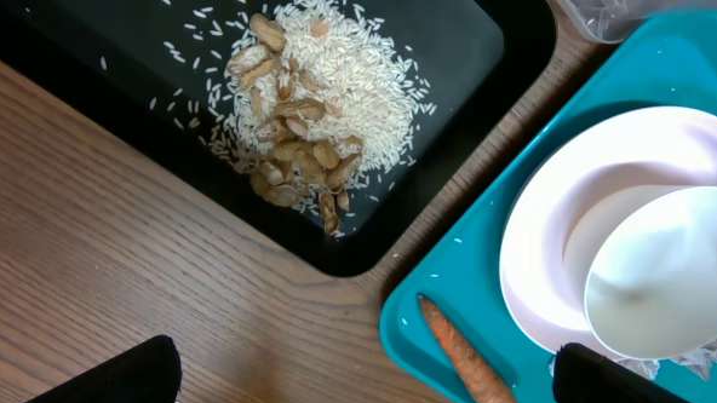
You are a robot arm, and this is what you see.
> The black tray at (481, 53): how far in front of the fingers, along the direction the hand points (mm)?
184 millimeters
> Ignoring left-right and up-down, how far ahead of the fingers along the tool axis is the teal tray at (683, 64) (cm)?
19.4 centimeters
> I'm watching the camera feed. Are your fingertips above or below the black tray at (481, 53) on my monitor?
below
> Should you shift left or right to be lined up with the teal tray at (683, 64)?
right
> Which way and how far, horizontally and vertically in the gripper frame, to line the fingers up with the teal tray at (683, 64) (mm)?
right by 199 millimeters, then up by 51 millimeters
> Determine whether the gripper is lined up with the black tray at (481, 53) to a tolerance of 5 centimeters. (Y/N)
N
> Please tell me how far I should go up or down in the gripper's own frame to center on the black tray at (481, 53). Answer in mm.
up by 58 millimeters
